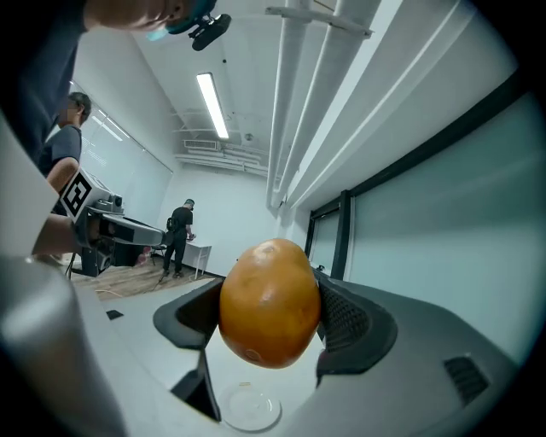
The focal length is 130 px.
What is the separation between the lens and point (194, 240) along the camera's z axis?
9.647 ft

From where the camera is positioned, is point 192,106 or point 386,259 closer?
point 386,259

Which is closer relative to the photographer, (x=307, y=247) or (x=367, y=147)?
(x=367, y=147)

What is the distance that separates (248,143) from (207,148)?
38.72 inches

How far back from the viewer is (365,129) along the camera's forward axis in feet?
1.842

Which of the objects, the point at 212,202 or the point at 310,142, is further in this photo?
the point at 212,202

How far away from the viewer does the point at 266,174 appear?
3068 millimetres

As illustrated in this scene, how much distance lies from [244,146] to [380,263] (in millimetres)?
3329

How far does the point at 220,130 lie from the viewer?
6.314 ft

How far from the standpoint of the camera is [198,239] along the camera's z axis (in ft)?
9.713

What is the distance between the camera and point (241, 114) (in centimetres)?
207.9

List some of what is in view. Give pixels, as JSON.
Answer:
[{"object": "food", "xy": [270, 303]}, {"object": "plate", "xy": [249, 408]}]

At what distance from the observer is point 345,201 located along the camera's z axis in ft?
3.763

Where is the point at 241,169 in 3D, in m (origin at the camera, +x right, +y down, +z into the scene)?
(-0.741, -1.166, 3.038)

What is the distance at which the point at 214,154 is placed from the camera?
110.39 inches

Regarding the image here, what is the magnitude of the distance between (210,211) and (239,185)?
1.001 metres

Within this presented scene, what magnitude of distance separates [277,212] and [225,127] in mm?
2179

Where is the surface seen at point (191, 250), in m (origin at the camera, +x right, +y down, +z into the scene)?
(-2.047, 0.867, 2.923)
